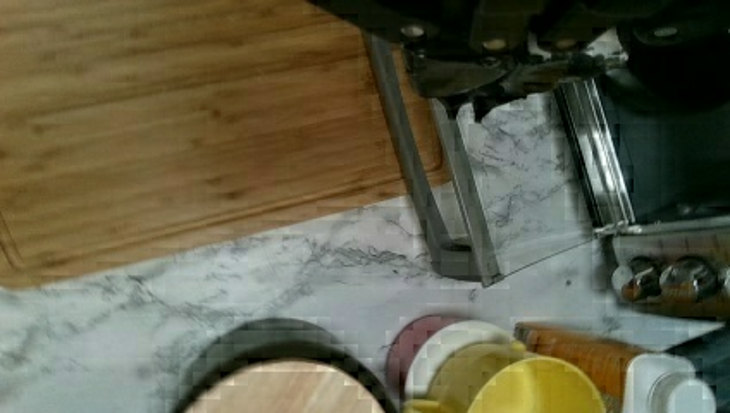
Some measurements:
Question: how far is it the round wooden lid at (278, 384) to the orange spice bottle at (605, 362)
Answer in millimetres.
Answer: 255

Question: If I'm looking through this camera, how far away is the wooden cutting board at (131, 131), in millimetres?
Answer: 442

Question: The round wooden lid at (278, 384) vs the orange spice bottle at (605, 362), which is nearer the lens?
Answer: round wooden lid

